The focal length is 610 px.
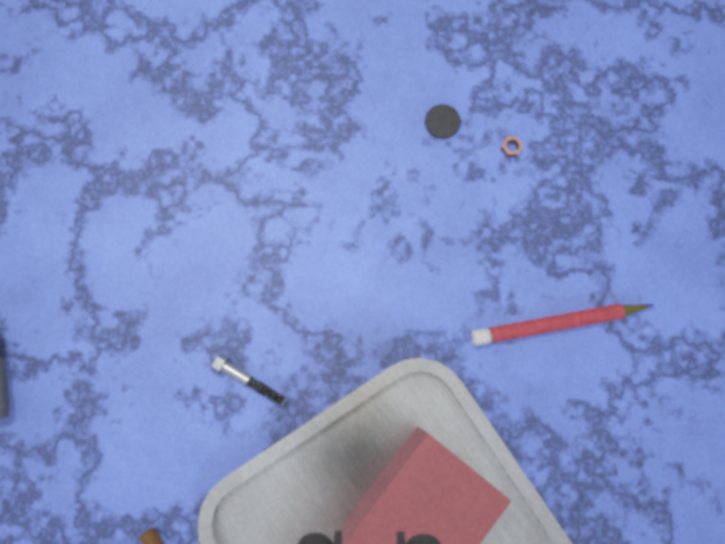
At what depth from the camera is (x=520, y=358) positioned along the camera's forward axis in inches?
12.22

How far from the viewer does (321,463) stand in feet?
0.975

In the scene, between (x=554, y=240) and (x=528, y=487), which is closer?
(x=528, y=487)

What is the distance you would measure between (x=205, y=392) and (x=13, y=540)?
4.48 inches

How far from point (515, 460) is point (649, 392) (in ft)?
0.247

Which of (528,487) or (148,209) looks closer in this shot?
(528,487)

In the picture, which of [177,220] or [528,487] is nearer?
[528,487]

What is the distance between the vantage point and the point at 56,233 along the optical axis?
320 mm

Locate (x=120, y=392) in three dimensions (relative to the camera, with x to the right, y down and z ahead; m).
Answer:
(-0.122, 0.060, 0.305)

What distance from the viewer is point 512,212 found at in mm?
324

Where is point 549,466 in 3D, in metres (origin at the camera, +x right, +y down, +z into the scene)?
(0.091, 0.095, 0.301)

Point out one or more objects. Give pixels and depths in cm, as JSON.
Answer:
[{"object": "block", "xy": [423, 503], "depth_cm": 25.0}, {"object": "nut", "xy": [515, 142], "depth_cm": 32.8}, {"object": "bolt", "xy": [245, 379], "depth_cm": 30.0}, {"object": "pen", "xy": [555, 323], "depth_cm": 30.6}, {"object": "coin", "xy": [442, 121], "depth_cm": 33.1}]

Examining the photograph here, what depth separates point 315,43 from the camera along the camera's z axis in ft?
1.118

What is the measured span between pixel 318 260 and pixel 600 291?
0.145 metres

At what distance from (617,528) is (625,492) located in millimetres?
17

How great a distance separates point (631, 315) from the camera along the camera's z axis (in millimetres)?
315

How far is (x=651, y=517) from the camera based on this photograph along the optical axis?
297 millimetres

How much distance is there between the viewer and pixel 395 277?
1.041ft
